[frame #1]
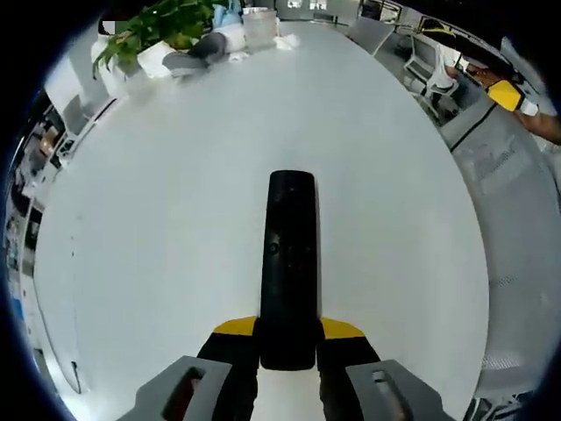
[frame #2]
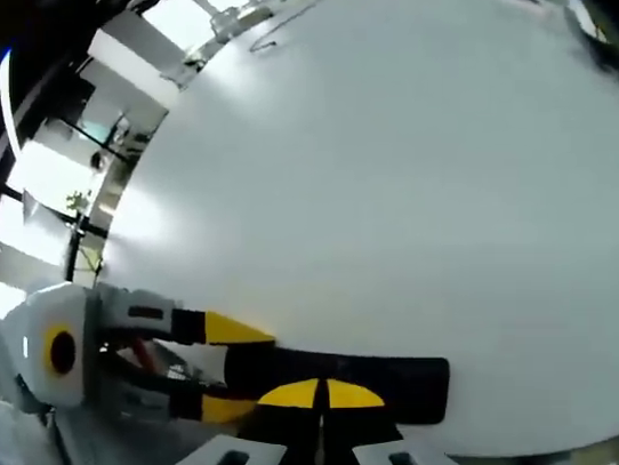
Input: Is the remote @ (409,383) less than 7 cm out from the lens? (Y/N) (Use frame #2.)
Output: N
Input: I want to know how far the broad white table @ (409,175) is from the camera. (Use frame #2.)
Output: about 15.4 cm
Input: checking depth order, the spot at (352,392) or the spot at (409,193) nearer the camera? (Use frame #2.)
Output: the spot at (352,392)
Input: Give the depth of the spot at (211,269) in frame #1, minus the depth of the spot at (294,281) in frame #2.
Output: -3.1 cm
